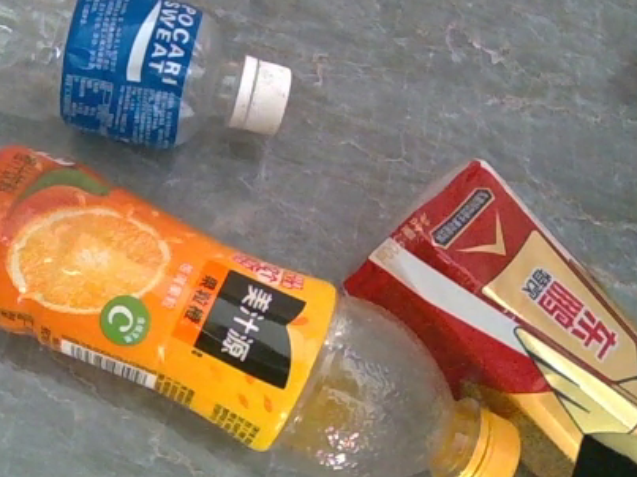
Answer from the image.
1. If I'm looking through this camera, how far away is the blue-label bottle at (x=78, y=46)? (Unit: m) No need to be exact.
~0.22 m
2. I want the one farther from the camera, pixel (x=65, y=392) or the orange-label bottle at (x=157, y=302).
Pixel (x=65, y=392)
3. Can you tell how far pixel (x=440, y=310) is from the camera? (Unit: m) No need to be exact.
~0.23 m
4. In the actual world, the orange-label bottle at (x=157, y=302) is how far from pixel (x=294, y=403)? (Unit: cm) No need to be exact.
~5 cm
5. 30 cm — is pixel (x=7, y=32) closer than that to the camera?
Yes
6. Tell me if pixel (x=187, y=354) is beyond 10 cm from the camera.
Yes
